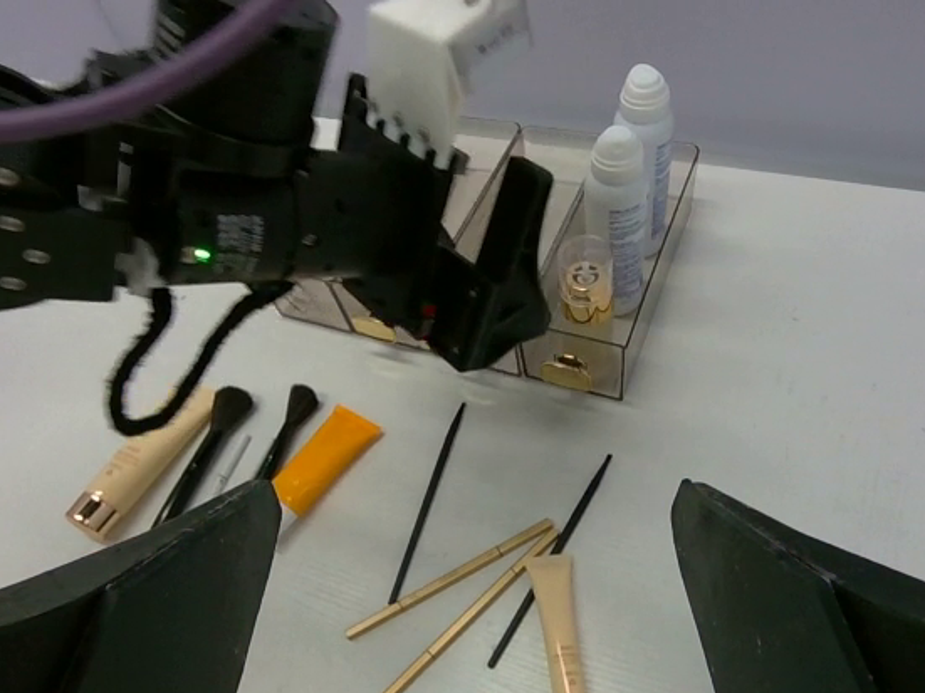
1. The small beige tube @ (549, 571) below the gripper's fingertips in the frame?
yes
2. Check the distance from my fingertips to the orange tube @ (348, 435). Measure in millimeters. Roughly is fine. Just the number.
366
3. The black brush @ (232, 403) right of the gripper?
no
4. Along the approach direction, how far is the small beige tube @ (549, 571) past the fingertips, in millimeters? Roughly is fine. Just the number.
113
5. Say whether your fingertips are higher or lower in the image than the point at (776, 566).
higher
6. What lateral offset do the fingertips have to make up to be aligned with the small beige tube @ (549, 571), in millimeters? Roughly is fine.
49 right
